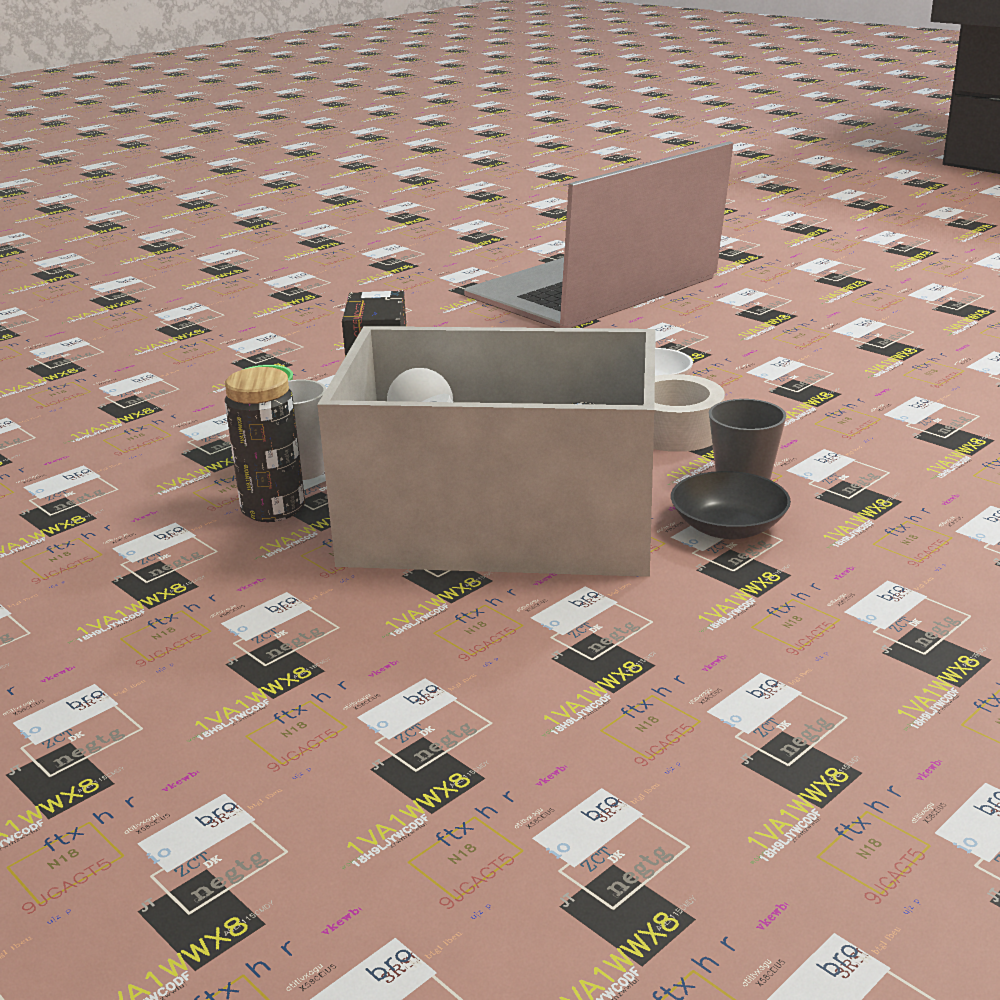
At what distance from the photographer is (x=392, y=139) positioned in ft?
9.46

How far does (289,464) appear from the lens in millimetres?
1270

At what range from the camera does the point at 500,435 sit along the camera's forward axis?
3.690ft

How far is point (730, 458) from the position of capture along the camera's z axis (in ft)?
4.26

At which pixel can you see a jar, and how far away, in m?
(264, 444), 1.246 m

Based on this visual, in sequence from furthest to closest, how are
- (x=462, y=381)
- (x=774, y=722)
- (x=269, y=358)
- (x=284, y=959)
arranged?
(x=269, y=358) → (x=462, y=381) → (x=774, y=722) → (x=284, y=959)

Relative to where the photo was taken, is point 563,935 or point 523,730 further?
point 523,730

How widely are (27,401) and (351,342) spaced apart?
502mm

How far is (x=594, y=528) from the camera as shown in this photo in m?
1.16

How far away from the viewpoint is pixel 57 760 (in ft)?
3.18

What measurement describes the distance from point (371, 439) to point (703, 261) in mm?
920

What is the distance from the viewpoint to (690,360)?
1.57 metres

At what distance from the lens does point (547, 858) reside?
859 millimetres

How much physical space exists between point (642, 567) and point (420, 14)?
4154 millimetres

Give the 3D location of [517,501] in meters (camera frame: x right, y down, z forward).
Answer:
(0.016, 0.001, 1.154)

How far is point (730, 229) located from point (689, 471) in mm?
929

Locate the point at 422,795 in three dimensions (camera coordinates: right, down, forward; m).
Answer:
(-0.057, 0.216, 0.920)

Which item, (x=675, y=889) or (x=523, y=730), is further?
(x=523, y=730)
